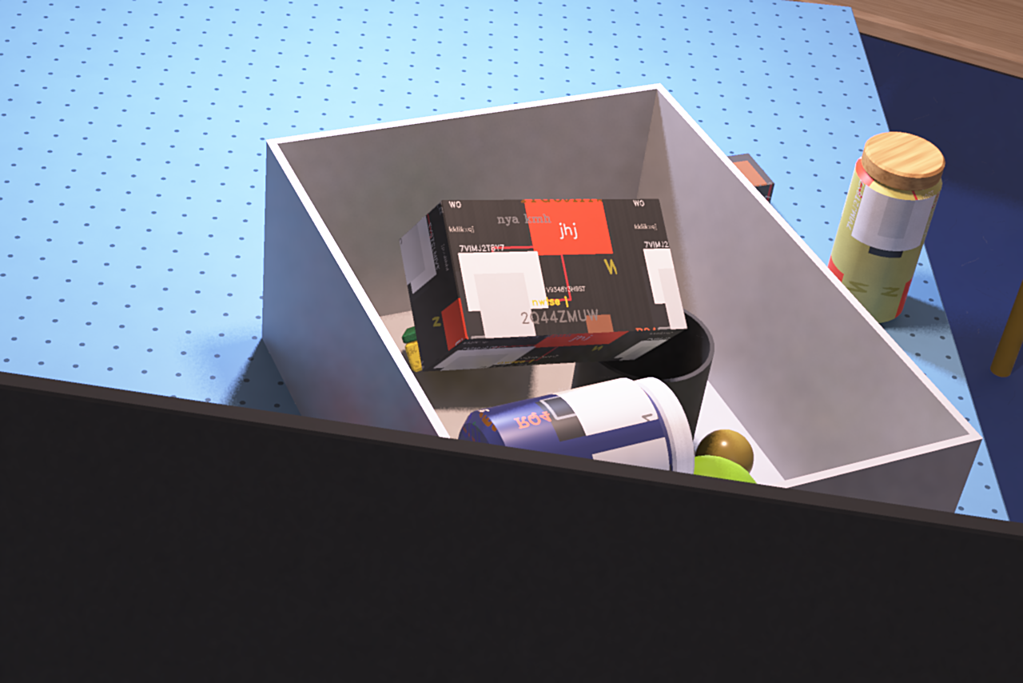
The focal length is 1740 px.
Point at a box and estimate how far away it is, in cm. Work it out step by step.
Location: (539, 282)
Edge pixels: (408, 287), (674, 272)
Size in the image = √((674 − 408)² + (287 − 272)²) = 266 px
Real size ≈ 16.8 cm
Depth = focal length × real size / size in the image = 1740 × 16.8 / 266 = 109.9 cm
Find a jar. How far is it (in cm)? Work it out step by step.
Location: (886, 221)
Edge pixels: (842, 211), (925, 238)
Size in the image = √((925 − 842)² + (238 − 211)²) = 87 px
Real size ≈ 6.5 cm
Depth = focal length × real size / size in the image = 1740 × 6.5 / 87 = 130.0 cm
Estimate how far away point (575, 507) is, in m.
0.558
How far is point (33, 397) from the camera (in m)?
0.552
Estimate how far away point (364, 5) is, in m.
1.665
